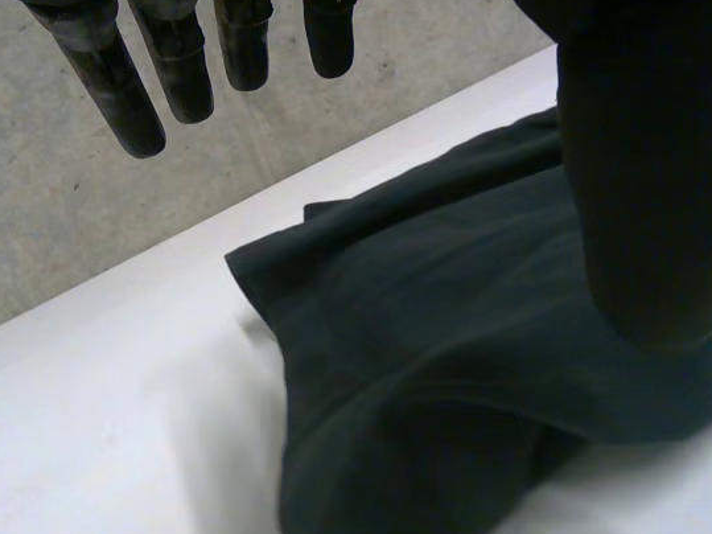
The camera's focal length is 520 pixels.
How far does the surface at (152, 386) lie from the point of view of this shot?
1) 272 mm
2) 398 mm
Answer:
2) 398 mm
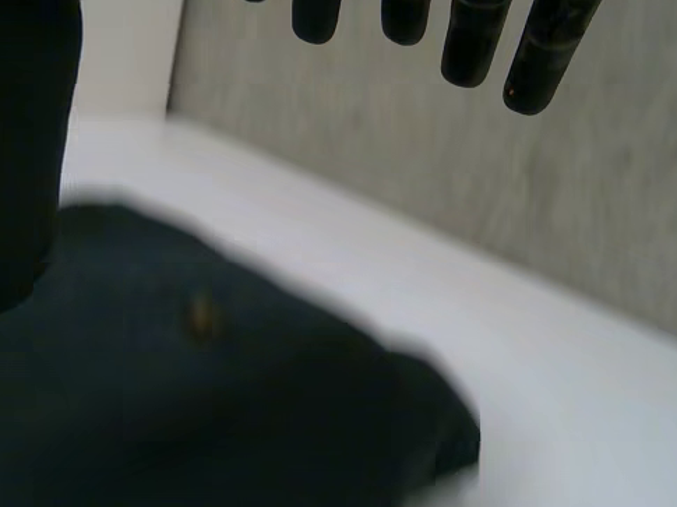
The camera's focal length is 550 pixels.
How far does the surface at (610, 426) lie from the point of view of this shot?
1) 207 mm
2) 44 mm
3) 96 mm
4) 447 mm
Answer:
4) 447 mm
